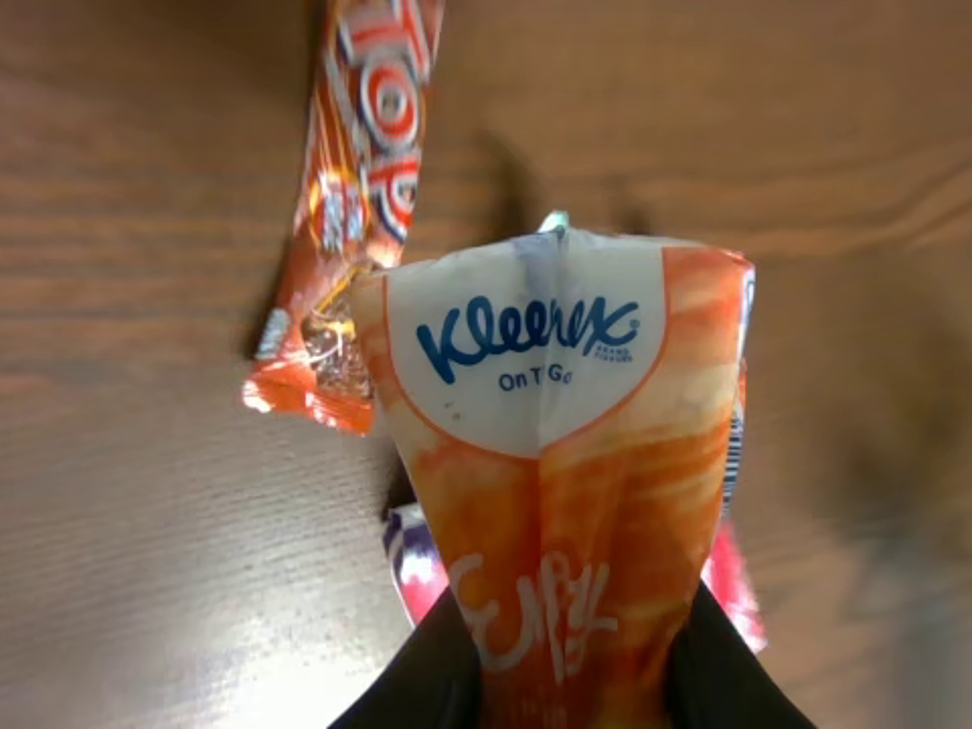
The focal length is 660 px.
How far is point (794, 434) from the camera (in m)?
0.370
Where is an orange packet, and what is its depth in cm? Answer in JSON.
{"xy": [306, 381], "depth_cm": 23.2}
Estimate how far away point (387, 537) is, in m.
0.267
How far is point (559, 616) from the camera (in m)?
0.068
